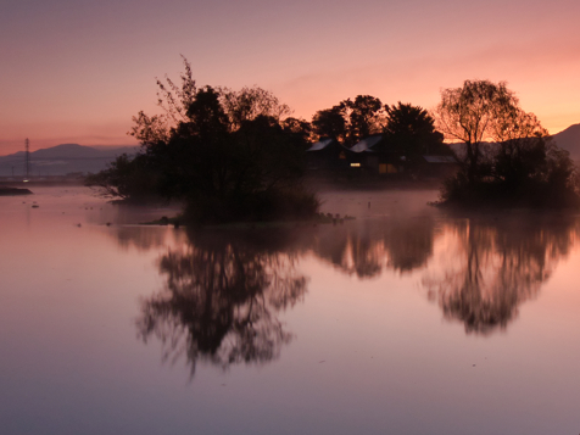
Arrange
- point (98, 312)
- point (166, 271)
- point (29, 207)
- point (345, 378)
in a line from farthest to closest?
point (29, 207) → point (166, 271) → point (98, 312) → point (345, 378)

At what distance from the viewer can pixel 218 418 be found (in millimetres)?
6869

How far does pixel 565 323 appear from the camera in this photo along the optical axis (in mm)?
9955

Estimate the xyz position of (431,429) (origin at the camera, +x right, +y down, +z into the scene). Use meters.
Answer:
(1.43, 2.12, 6.14)

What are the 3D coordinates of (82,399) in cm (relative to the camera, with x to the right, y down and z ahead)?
(-228, 206, 779)

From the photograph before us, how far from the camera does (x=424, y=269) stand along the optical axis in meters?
15.8

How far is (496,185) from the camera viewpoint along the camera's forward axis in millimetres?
34529

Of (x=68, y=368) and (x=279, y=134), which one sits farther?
(x=279, y=134)

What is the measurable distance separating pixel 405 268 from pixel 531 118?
21771 millimetres

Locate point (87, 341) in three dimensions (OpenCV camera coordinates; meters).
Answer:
(-3.00, 1.89, 10.43)

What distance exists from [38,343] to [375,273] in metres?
7.73

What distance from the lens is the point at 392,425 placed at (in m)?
6.32

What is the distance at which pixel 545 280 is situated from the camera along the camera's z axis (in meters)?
13.8

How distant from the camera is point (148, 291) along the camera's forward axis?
14295mm

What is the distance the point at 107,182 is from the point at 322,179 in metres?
27.6

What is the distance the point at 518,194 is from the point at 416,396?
29780mm

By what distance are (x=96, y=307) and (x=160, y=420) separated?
6.43 metres

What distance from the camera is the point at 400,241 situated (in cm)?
2181

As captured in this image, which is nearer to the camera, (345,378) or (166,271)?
(345,378)

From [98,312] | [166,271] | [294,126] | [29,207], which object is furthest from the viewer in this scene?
[294,126]

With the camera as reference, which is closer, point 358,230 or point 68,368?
point 68,368

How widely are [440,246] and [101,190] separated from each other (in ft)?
162

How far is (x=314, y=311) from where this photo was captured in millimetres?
11704
